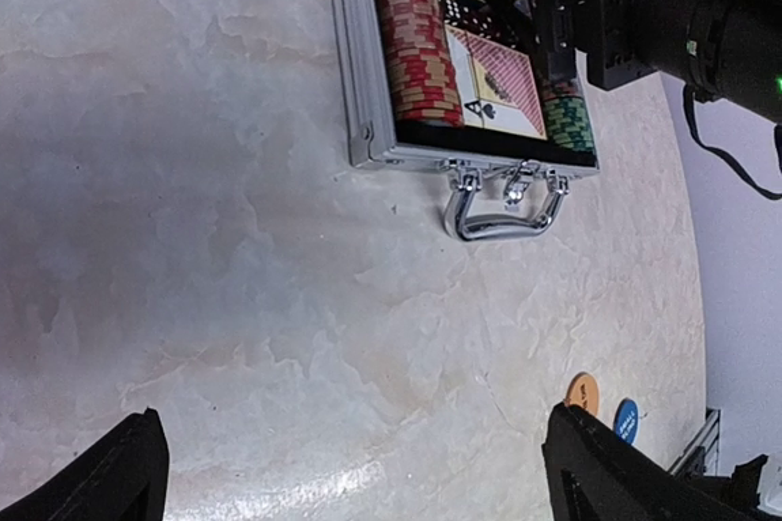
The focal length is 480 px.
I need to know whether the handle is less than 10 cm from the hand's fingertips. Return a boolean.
False
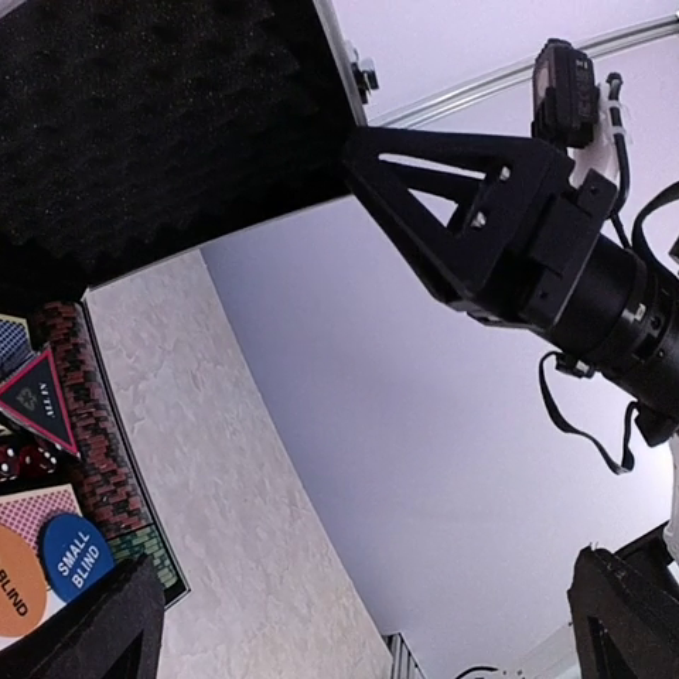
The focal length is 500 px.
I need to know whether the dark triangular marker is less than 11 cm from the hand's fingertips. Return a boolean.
False
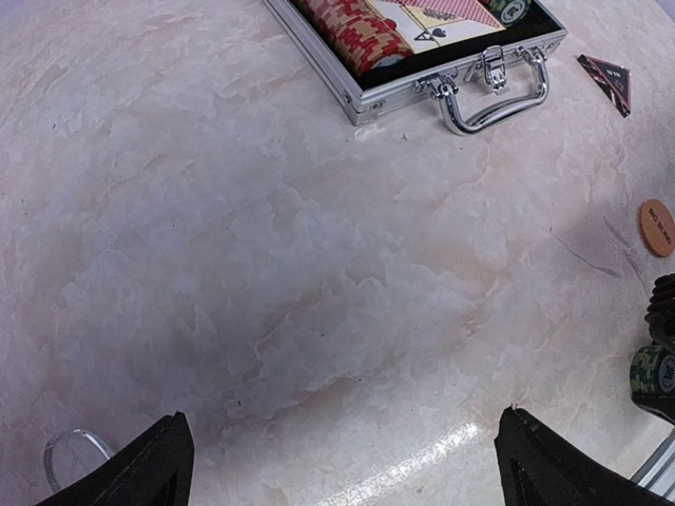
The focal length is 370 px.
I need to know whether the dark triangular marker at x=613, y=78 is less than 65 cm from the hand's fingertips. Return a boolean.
True
